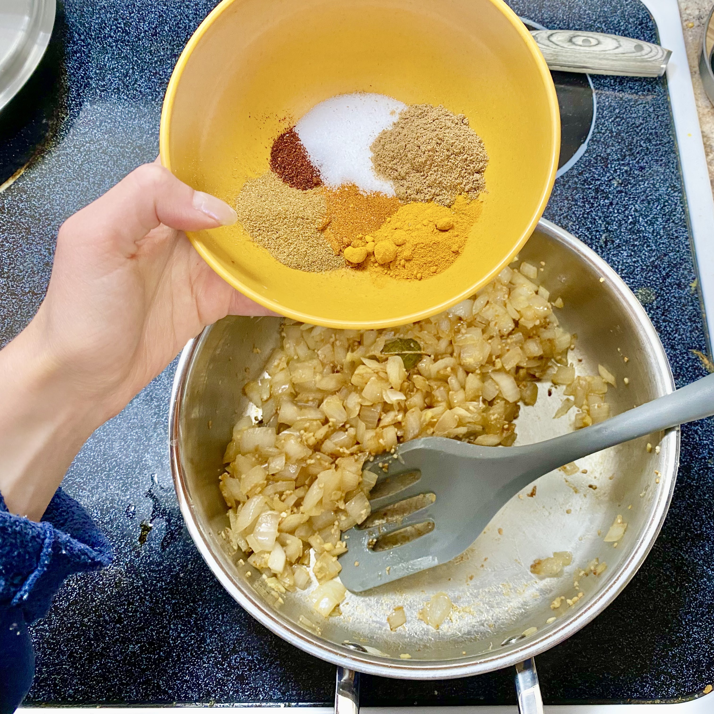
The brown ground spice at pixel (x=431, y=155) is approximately 5 centimeters in width.
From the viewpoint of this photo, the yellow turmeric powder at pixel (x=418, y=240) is 35 centimeters away.
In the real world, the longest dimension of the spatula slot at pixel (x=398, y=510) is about 4 centimeters.
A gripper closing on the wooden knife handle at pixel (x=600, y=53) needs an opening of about 2 centimeters.
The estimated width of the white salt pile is 4 centimeters.
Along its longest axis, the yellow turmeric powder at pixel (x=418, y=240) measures 6 centimeters.
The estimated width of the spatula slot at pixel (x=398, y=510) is 1 centimeter.
